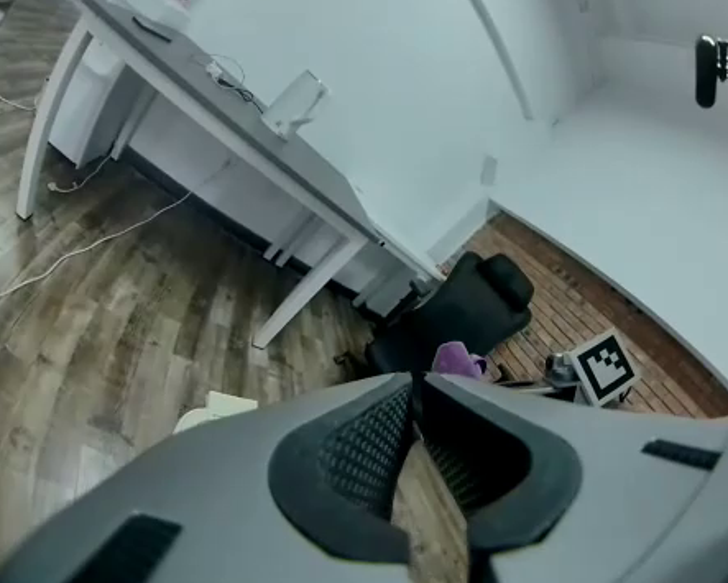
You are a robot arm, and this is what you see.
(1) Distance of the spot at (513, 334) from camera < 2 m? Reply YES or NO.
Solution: YES
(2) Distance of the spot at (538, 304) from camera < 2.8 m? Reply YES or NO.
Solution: YES
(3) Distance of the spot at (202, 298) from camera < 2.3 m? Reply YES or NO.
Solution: YES
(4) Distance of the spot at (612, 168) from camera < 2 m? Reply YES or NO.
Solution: YES
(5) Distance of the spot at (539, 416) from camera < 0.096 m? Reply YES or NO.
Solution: YES
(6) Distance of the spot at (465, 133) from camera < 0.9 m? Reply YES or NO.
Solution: NO
